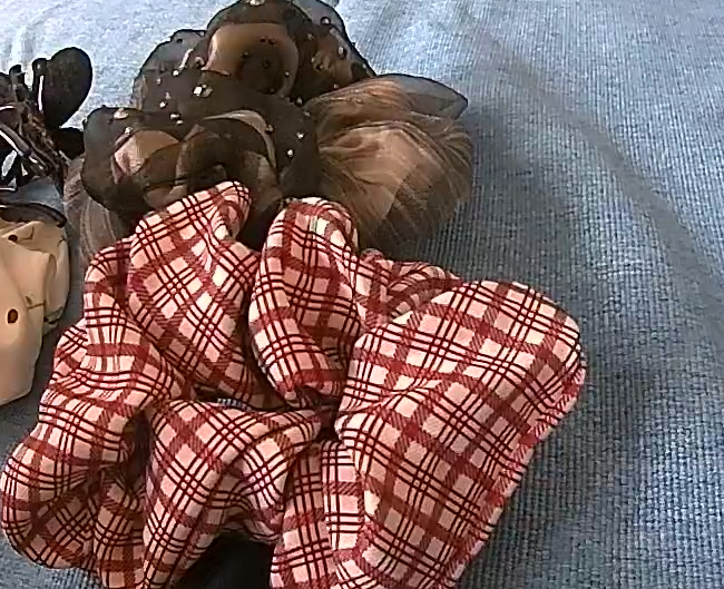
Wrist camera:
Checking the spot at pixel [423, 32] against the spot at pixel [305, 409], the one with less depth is the spot at pixel [305, 409].
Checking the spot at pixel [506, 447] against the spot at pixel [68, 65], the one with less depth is the spot at pixel [506, 447].
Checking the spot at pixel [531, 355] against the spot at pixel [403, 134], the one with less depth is the spot at pixel [531, 355].
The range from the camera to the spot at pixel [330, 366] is 4 in.
